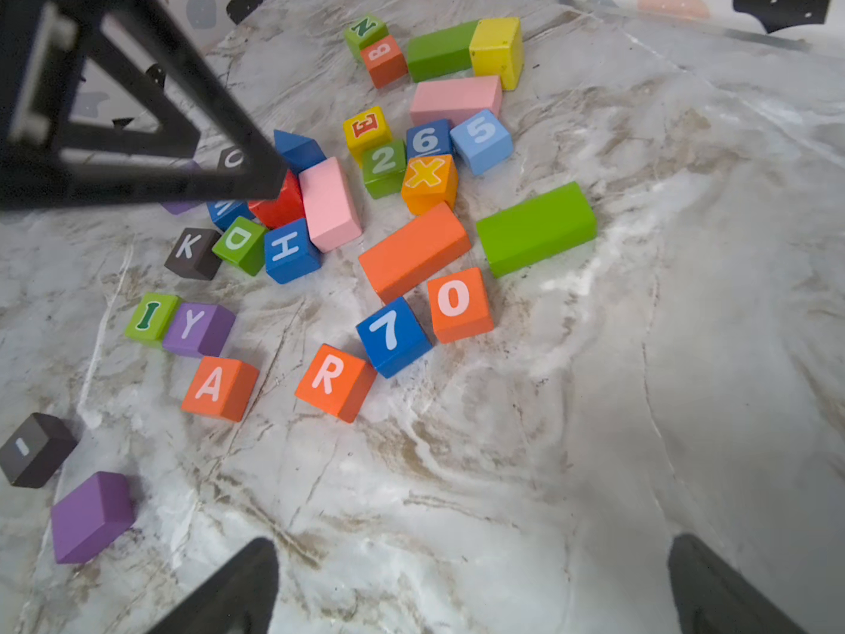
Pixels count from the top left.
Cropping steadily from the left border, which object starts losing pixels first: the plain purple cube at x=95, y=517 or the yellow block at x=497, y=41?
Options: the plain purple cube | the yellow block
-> the plain purple cube
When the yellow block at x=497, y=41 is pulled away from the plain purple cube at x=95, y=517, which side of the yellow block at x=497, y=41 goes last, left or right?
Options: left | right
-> left
